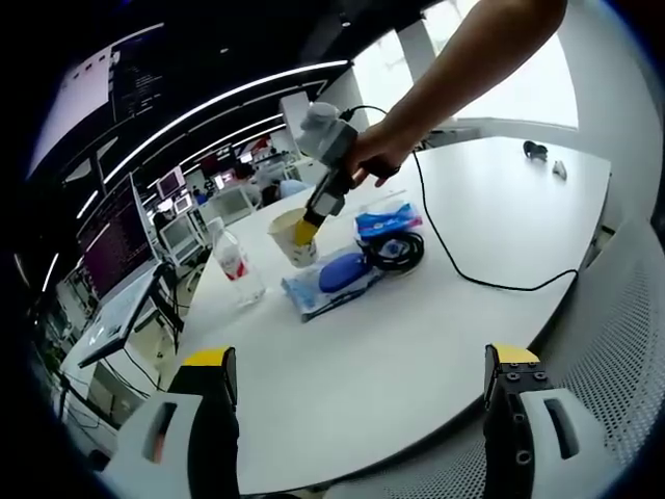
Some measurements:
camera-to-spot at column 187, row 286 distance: 2.35 m
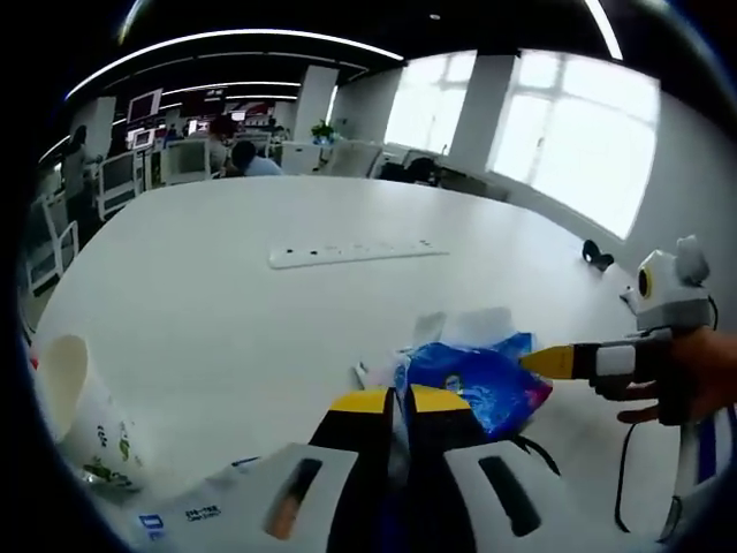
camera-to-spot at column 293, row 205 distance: 0.46 m
